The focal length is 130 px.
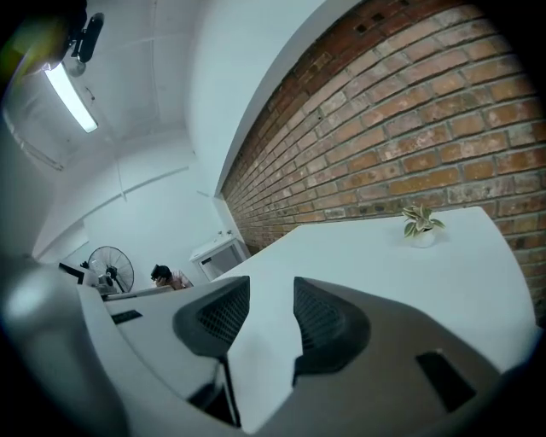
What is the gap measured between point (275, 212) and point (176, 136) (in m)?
2.560

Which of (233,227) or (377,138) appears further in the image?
(233,227)

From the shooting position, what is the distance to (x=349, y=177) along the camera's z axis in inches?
17.35

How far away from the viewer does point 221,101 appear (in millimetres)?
647

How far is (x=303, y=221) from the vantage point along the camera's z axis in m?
0.761

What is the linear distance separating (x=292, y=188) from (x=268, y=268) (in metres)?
0.461

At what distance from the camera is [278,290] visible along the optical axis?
1.030ft

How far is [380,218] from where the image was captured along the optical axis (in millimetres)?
397

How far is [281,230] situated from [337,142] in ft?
2.372

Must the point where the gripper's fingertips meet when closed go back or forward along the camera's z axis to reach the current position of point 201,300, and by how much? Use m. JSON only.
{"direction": "back", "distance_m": 0.050}

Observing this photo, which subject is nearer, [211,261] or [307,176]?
[307,176]

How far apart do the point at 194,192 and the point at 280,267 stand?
218.1 cm

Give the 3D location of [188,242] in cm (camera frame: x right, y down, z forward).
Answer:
(-139.1, 42.3, 186.5)

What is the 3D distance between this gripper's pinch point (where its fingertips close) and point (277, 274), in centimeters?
31.5

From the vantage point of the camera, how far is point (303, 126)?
0.492 meters

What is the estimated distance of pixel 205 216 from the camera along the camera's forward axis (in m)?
2.045

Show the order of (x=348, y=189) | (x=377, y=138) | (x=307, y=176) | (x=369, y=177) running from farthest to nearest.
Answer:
(x=307, y=176) → (x=348, y=189) → (x=369, y=177) → (x=377, y=138)

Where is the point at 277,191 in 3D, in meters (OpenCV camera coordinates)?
(0.024, -0.169, 0.846)

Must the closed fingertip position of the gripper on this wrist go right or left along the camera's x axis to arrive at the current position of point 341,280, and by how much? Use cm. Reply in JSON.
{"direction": "right", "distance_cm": 15.7}

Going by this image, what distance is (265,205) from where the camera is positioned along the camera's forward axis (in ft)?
3.450

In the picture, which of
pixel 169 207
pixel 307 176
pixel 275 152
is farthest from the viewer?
pixel 169 207

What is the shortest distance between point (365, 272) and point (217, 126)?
3.955ft

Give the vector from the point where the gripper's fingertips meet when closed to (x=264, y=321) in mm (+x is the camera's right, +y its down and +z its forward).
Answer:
(-14, 167, 122)

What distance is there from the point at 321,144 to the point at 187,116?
2.489 metres

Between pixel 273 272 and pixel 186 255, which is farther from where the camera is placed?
pixel 186 255

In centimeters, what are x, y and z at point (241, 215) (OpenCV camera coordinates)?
(-42.9, -1.9, 168.4)

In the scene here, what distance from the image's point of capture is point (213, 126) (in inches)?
35.72
